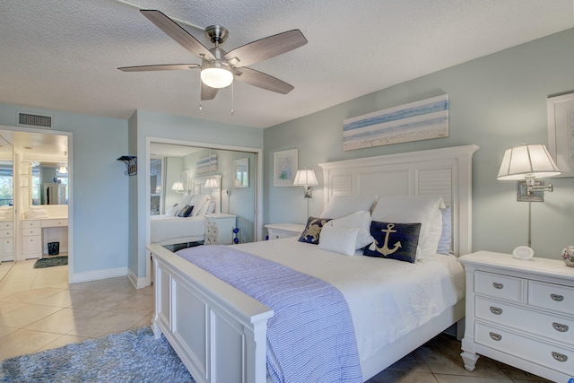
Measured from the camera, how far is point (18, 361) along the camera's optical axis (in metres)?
2.04

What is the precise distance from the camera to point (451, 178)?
245cm

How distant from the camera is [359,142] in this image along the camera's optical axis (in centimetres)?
327

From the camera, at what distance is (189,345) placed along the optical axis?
1.79 m

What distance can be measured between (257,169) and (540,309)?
12.9 feet

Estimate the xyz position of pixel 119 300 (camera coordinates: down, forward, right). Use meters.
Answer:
(1.28, 3.28, -1.97)

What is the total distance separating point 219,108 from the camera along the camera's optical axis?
145 inches

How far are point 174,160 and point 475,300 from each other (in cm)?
404

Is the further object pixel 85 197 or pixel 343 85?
pixel 85 197

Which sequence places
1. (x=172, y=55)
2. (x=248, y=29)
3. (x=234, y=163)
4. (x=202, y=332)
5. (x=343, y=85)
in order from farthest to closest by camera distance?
(x=234, y=163) > (x=343, y=85) > (x=172, y=55) > (x=248, y=29) > (x=202, y=332)

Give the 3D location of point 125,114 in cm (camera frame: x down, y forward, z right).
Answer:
(-110, 395, -230)

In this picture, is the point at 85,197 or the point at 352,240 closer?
the point at 352,240

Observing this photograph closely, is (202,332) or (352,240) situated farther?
(352,240)

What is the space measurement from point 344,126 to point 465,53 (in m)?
1.41

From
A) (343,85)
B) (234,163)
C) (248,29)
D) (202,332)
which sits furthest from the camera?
(234,163)

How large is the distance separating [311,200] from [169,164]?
222 centimetres

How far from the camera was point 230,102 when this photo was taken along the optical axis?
3.48 m

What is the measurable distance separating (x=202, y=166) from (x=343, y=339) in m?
3.86

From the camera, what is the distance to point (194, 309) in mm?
1713

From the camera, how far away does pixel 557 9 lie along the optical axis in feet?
5.69

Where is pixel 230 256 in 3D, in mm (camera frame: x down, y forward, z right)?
(496, 2137, -437)

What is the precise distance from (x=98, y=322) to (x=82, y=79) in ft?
7.81

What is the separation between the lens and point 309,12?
5.71ft
